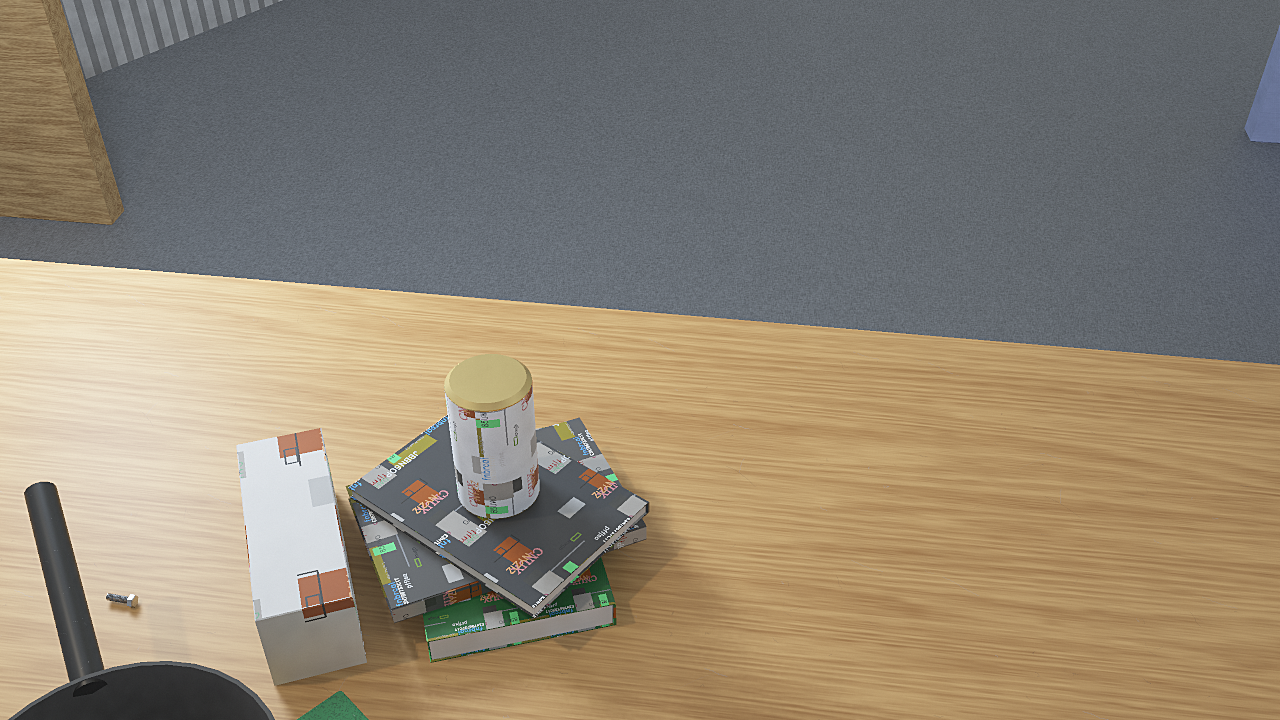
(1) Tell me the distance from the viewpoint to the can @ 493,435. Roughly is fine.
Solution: 927 mm
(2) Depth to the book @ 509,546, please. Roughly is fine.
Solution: 966 mm
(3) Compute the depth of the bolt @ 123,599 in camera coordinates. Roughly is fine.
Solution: 986 mm
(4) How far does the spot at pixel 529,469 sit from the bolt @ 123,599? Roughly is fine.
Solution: 340 mm
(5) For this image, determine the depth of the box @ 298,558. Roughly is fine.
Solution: 927 mm
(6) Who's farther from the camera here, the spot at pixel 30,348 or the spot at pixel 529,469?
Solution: The spot at pixel 30,348
